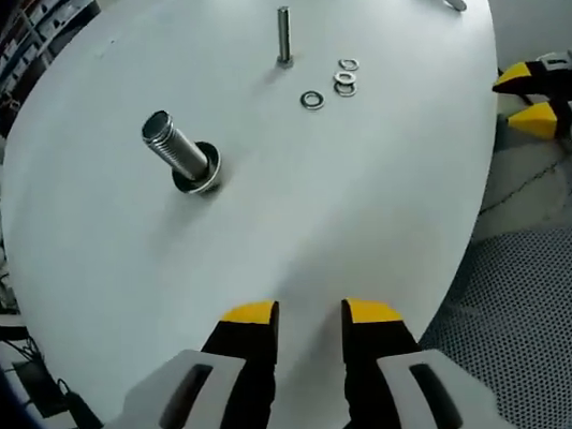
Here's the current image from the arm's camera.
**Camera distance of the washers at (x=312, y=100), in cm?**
Around 16.6 centimetres.

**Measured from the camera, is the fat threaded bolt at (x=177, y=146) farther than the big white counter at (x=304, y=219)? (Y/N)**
N

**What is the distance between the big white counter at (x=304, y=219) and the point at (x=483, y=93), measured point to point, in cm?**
The distance is about 26.1 centimetres.

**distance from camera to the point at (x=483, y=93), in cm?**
16.1 centimetres, roughly.

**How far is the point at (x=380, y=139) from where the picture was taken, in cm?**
The camera is 15.5 centimetres from the point at (x=380, y=139).

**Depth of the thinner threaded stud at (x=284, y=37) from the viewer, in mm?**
Looks like 144 millimetres.

